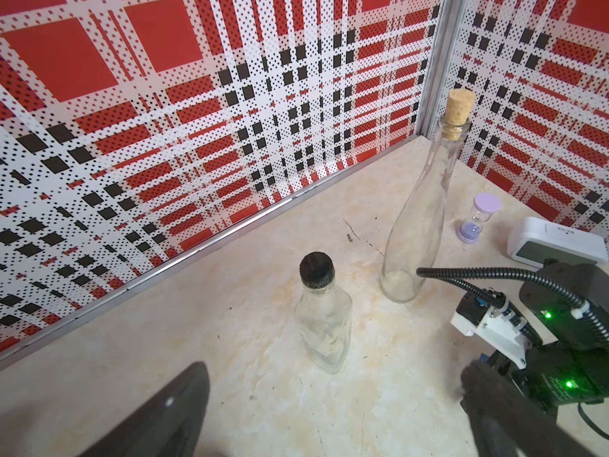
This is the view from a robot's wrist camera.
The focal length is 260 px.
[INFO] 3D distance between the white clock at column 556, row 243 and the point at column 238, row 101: 59 cm
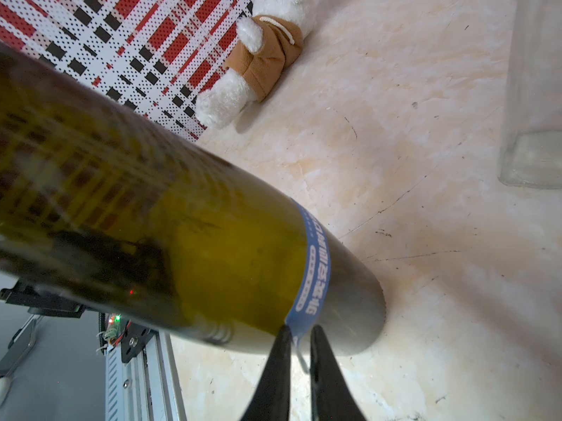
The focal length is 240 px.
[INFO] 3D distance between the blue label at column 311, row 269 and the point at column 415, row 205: 17 cm
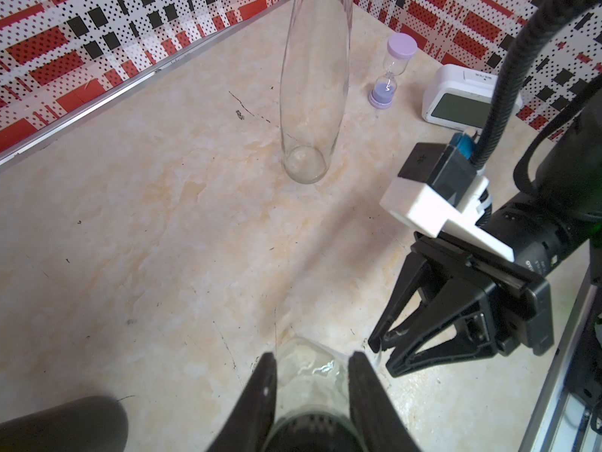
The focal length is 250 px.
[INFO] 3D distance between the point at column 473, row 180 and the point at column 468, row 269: 6 cm
